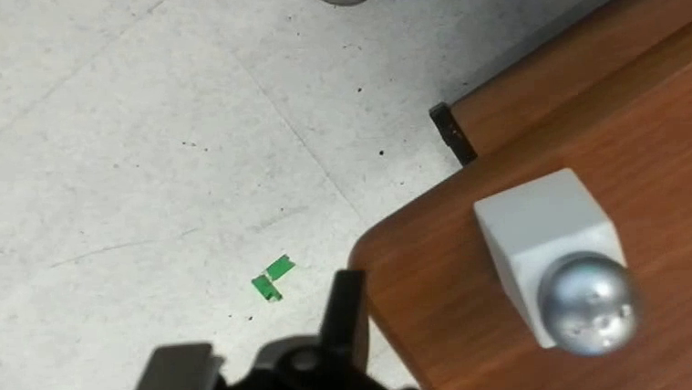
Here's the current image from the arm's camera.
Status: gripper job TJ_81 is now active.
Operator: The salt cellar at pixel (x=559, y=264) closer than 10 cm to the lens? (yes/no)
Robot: No.
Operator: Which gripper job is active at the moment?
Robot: The active gripper job is TJ_81.
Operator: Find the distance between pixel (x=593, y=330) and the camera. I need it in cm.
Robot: 14.7
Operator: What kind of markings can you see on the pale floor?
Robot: The floor has faint grey mottling, with thin lines and a few dark specks.
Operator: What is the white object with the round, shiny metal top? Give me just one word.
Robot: Shaker
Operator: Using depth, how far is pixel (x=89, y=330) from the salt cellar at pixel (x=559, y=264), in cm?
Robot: 109.8
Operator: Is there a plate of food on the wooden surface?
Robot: No, there is no plate of food on it.
